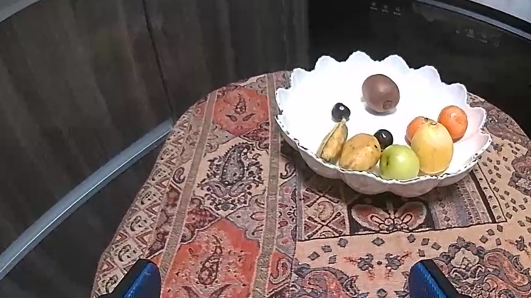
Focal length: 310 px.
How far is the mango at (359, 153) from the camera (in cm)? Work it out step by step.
Real span ≈ 4.3 cm
Edges: (343, 147), (378, 160)
Apparent span = sqrt((378 - 343)^2 + (160 - 147)^2) = 37 px
Distance = focal length * real span / apparent span = 310 * 4.3 / 37 = 36.0 cm
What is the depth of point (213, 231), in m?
0.326
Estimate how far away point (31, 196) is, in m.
0.378
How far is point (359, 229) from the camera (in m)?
0.322
